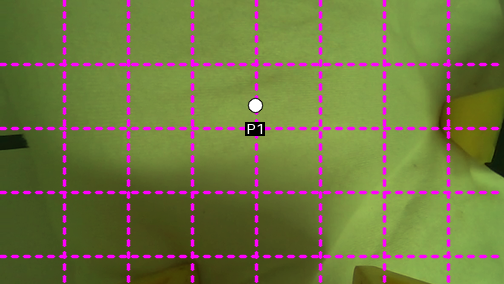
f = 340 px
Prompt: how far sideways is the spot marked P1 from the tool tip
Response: 0.7 centimetres left

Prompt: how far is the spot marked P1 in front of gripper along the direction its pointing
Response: 3.7 centimetres

